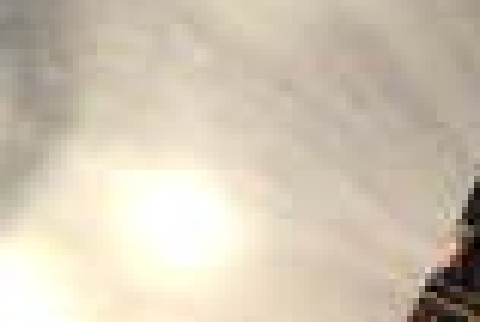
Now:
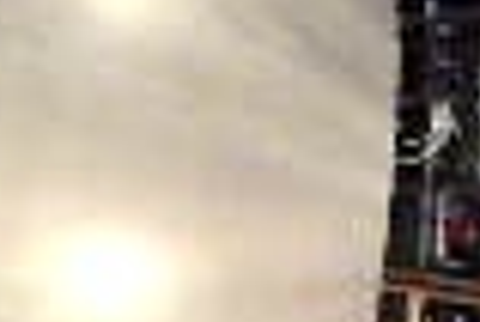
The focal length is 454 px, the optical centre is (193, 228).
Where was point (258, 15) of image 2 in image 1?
out of view
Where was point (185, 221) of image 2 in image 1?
out of view
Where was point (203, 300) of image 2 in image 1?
[346, 25]
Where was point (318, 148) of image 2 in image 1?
out of view
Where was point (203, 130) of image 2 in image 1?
out of view
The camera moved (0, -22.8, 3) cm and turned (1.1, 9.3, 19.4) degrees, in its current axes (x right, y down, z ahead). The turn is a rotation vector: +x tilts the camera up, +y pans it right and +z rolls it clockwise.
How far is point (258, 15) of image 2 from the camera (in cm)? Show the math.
Match in image 1: out of view, so can't triangulate
Estimated depth ≈ 33.5 cm
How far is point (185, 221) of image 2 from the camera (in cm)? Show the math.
Match in image 1: out of view, so can't triangulate
Estimated depth ≈ 29.8 cm
